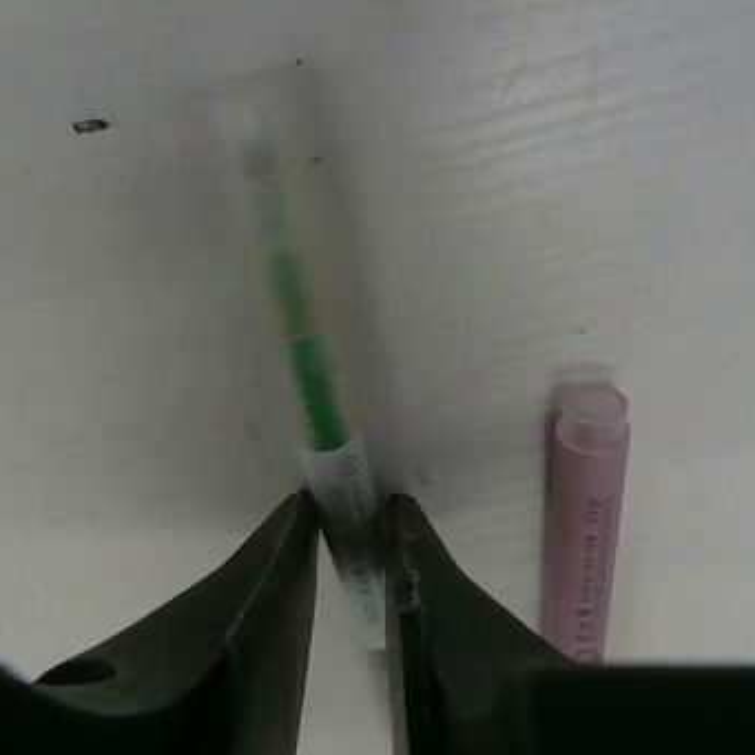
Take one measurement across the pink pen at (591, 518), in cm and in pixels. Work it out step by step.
Actual size ≈ 1.2 cm
Opposite edges: (547, 515), (617, 521)
Size in pixels = √((617 − 547)² + (521 − 515)²) = 70 px
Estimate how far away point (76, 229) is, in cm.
11.5
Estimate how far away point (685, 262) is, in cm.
12.3
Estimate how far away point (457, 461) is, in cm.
14.4
